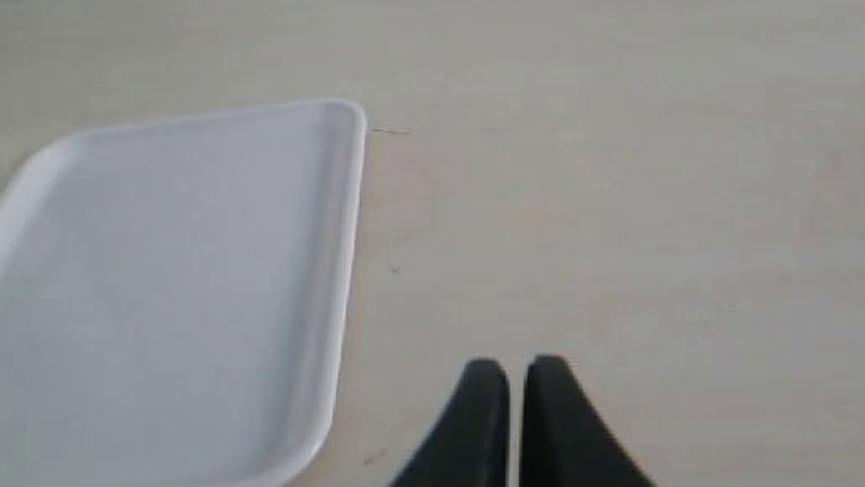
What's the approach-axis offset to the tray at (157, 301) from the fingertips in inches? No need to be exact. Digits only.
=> 10
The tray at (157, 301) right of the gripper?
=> no
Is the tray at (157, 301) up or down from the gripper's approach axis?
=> down
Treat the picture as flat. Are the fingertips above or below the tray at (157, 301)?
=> below
